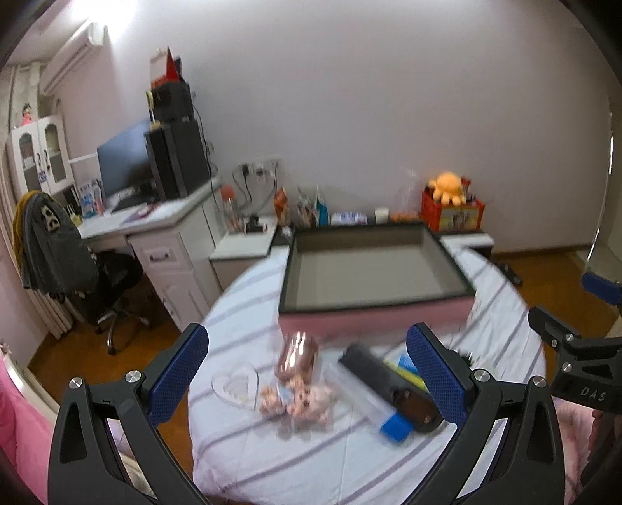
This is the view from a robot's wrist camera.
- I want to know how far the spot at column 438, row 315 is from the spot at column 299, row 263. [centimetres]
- The distance is about 27.0cm.
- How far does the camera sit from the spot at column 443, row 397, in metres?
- Looks like 0.065m.
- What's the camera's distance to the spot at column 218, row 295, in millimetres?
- That's 1174mm.
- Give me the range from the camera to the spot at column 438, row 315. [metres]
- Estimated at 0.294m.
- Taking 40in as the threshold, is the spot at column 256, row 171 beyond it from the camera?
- yes
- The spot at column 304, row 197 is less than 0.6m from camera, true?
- no
